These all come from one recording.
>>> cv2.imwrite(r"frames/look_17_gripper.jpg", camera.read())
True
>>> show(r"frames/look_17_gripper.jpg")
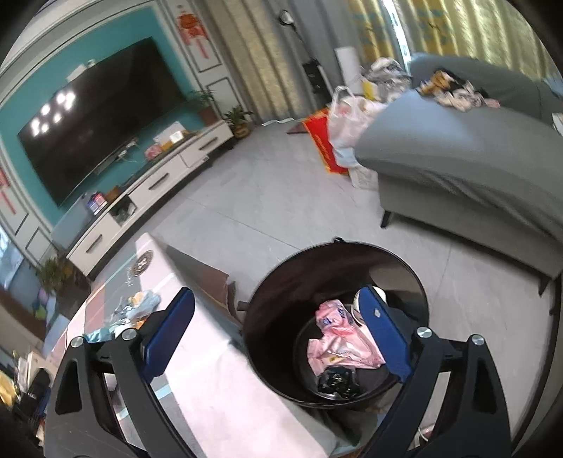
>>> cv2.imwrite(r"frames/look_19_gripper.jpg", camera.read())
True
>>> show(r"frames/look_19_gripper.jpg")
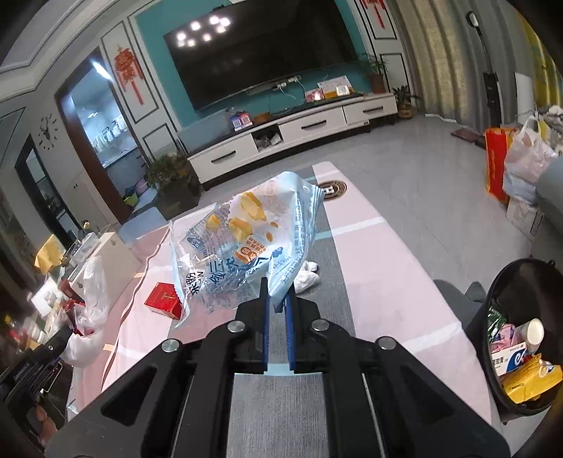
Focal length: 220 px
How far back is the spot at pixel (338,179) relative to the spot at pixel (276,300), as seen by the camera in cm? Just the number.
36.8
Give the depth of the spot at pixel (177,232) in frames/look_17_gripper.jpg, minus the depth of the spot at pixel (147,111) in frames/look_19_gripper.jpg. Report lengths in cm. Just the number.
-29.1
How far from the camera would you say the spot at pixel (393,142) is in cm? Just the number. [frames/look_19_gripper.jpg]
149.3
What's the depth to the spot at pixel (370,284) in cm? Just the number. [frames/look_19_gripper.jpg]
25.0
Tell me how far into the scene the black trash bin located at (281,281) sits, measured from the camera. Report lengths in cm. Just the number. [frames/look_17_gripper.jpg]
31.1
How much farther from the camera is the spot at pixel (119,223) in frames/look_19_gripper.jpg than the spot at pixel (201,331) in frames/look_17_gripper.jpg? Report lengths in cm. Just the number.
207.2
